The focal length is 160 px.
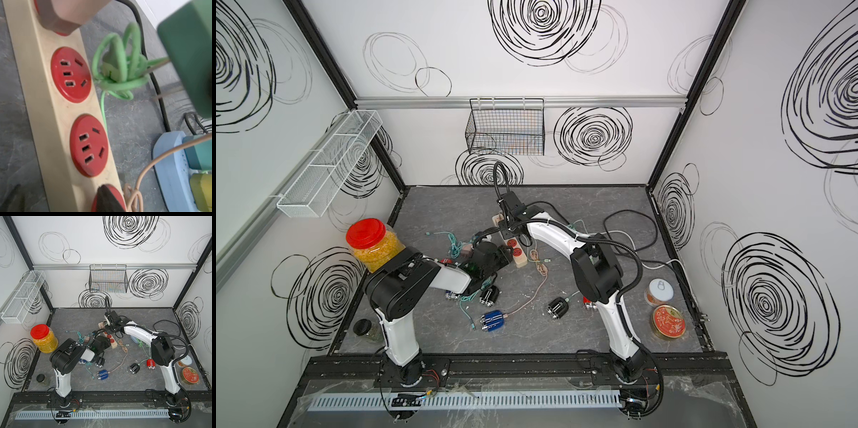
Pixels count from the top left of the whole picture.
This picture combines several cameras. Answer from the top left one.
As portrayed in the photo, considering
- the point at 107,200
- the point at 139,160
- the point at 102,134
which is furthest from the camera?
the point at 139,160

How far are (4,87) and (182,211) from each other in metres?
0.265

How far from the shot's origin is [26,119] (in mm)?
102

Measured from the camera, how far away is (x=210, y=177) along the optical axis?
260 mm

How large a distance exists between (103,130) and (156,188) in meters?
0.174

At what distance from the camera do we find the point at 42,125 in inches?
3.81

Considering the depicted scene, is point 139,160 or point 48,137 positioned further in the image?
point 139,160

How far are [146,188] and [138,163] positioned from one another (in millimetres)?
30

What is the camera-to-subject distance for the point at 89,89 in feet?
0.390

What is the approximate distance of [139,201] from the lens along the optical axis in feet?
0.579

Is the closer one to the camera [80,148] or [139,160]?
[80,148]

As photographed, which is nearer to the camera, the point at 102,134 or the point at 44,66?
the point at 44,66

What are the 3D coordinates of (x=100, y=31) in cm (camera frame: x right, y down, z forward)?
(-0.9, -9.2, 21.9)

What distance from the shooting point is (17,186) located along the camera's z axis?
85 mm

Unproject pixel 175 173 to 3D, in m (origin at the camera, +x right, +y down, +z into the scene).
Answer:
(0.083, 0.081, 0.246)

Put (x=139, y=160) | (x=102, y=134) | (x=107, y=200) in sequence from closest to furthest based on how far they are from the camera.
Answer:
1. (x=107, y=200)
2. (x=102, y=134)
3. (x=139, y=160)

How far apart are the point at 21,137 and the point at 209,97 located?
96 millimetres

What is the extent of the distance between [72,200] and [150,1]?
47.5 cm

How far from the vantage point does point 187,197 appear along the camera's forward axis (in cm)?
24.9

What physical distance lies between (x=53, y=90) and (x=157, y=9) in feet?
1.527

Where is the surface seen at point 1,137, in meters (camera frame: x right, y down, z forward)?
(-0.062, 0.018, 0.086)

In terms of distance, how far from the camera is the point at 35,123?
100mm

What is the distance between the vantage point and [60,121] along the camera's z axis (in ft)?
0.302
